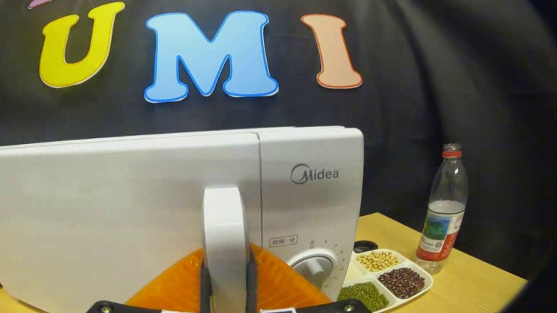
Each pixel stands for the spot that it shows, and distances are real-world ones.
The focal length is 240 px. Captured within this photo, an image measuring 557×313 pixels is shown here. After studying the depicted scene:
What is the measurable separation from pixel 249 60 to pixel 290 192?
0.56 m

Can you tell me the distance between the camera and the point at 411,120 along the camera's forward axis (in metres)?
0.69

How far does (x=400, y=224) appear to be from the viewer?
0.46 m

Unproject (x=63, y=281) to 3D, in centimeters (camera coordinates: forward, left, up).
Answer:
(10.2, 15.5, -11.4)

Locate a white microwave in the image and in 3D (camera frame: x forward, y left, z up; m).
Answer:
[310, 187], at (0.135, -0.019, -0.020)

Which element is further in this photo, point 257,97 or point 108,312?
point 257,97

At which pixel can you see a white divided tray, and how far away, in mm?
[403,283], 249 mm

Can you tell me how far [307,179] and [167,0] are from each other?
2.450ft

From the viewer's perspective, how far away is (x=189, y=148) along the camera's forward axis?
115 mm

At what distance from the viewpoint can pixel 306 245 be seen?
141 mm

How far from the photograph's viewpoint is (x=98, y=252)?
108mm

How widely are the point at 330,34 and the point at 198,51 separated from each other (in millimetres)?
416

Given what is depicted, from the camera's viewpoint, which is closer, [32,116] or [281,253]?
[281,253]

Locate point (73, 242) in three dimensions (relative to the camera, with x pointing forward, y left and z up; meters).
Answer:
(0.103, 0.127, -0.067)

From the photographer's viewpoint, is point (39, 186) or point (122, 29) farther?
point (122, 29)

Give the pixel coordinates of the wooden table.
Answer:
[457, 311]

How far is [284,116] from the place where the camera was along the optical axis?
613 millimetres

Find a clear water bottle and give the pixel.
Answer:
(444, 209)

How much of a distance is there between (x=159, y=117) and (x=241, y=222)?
0.52 m

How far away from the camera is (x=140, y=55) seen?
0.50m

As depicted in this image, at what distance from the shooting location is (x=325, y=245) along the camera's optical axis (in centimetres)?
14.5
